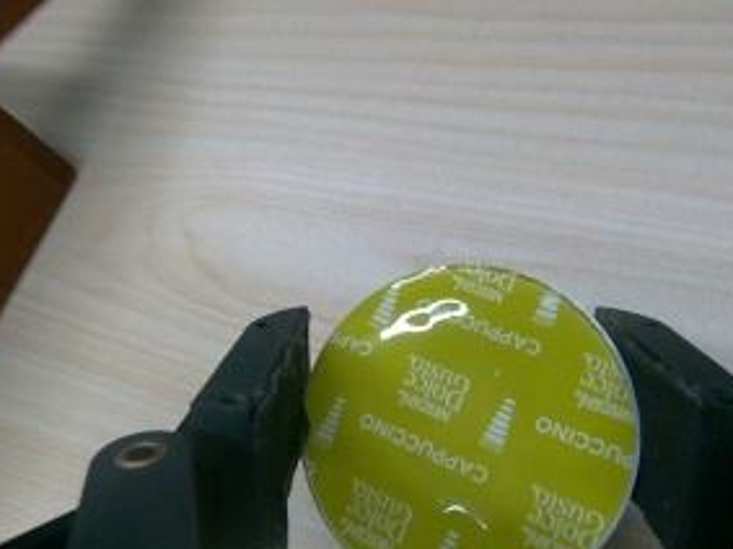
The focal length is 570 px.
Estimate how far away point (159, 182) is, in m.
0.174
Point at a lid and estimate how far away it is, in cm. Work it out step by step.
Position in the image: (472, 446)
Edge pixels: (312, 433), (635, 433)
Span in the image = 635 - 312 = 323 px
Real span ≈ 4.6 cm
Depth = focal length * real span / span in the image = 570 * 4.6 / 323 = 8.1 cm
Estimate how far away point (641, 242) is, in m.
0.135
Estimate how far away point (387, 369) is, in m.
0.083
